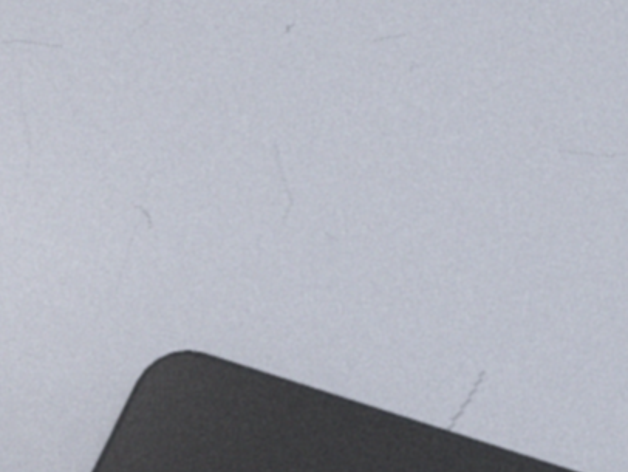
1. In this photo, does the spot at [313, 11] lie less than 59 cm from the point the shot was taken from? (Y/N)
Y
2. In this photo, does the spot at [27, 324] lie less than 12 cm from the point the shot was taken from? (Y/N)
N
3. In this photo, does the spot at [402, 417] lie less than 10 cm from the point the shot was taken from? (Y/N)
N
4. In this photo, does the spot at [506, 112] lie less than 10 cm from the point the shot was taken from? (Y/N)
N
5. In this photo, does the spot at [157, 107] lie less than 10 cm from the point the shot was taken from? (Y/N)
N
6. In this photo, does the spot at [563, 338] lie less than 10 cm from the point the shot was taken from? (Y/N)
N
